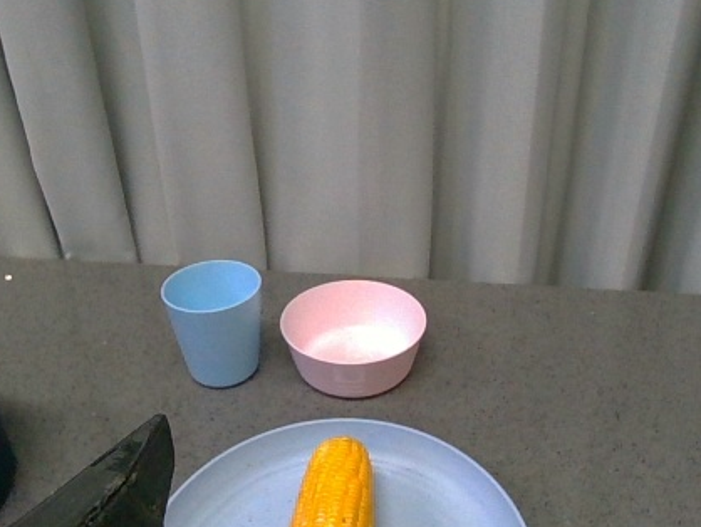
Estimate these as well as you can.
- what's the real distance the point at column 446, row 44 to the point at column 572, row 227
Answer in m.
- Approx. 0.235 metres
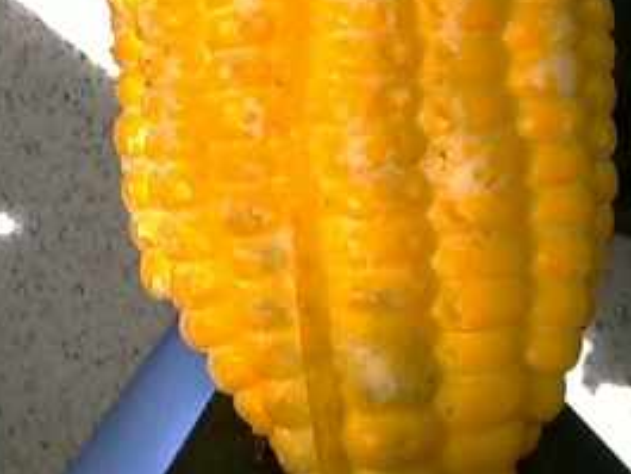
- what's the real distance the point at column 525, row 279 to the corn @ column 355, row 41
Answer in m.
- Approx. 0.023 metres
